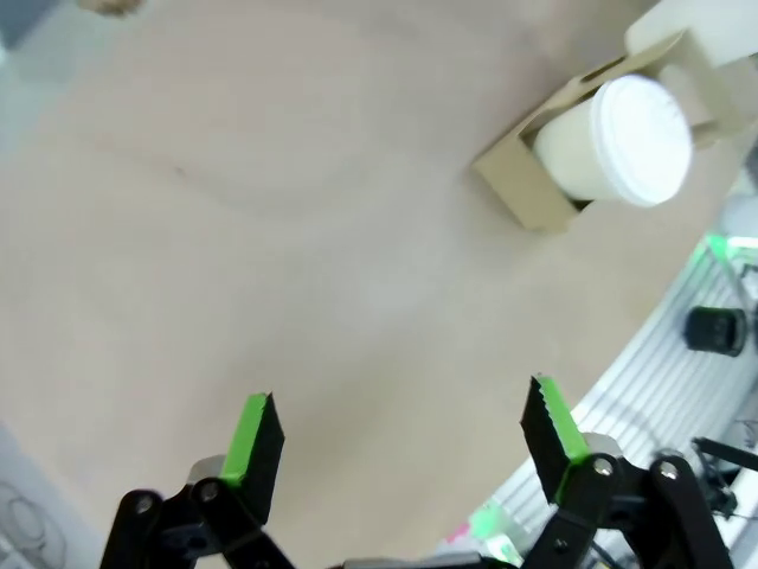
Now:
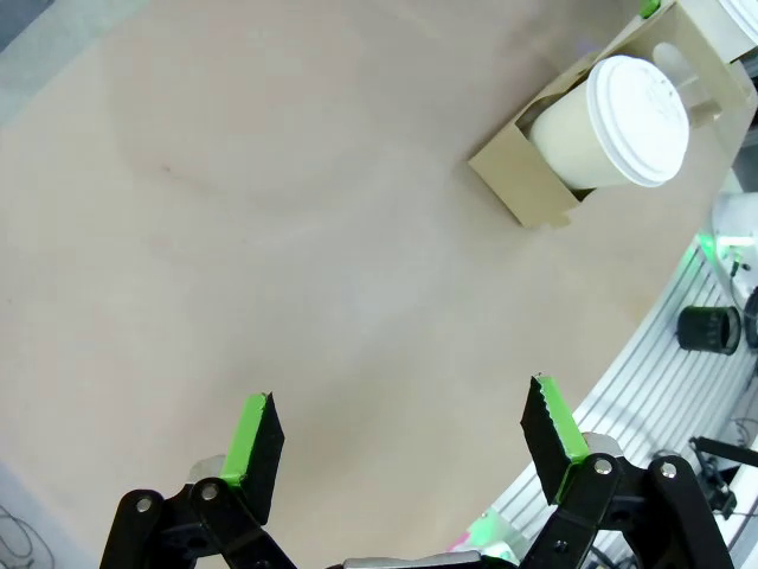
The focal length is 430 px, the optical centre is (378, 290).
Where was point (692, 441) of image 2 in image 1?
[694, 442]
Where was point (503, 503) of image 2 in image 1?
[505, 495]
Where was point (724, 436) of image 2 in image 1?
[729, 437]
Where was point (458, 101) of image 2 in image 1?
[466, 106]
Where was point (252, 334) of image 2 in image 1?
[263, 333]
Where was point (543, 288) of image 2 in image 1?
[545, 291]
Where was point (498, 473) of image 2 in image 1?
[496, 468]
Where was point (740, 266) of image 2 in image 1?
[750, 267]
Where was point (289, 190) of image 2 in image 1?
[299, 195]
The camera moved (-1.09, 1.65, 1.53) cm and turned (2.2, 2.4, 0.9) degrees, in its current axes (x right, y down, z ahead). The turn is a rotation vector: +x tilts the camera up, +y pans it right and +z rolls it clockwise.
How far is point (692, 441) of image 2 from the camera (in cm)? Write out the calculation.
Same point in image 1: (694, 442)
Lens distortion: too large to triangulate
Estimated depth ≈ 52.3 cm
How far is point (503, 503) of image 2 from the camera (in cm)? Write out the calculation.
Same point in image 1: (505, 495)
Lens distortion: too large to triangulate
Estimated depth ≈ 54.2 cm
